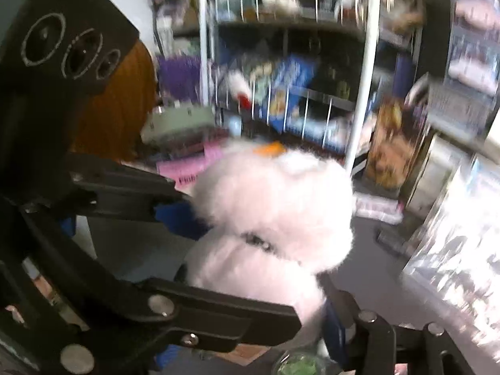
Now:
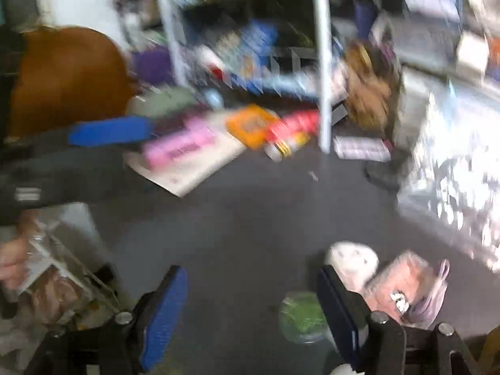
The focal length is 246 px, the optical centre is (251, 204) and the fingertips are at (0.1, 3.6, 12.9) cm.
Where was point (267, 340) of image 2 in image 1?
out of view
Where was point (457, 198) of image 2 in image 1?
[460, 274]
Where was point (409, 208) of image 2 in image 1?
[413, 279]
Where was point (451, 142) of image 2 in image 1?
[466, 218]
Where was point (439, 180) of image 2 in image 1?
[447, 256]
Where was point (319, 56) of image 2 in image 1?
[356, 110]
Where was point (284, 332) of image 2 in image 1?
out of view
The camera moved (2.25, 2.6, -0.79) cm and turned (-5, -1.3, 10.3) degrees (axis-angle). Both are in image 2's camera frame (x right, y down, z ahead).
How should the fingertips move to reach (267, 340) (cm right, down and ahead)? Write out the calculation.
Same point in image 1: out of view, so can't triangulate
Depth ≈ 17.6 cm
Right of the camera ≈ 1.3 cm
Down from the camera ≈ 11.0 cm
From the fingertips = (right, down, depth) − fingertips = (1.3, 11.0, 17.6) − (0.1, 3.6, 12.9) = (1.2, 7.4, 4.7) cm
Is that point where the fingertips would close? no
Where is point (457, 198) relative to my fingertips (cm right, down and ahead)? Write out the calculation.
Same point in image 1: (460, 274)
Lens distortion: too large to triangulate
Depth ≈ 20.1 cm
Right of the camera ≈ 22.7 cm
Down from the camera ≈ -0.7 cm
From the fingertips = (right, down, depth) − fingertips = (22.7, -0.7, 20.1) − (0.1, 3.6, 12.9) = (22.6, -4.3, 7.2) cm
Is that point where the fingertips would close? no
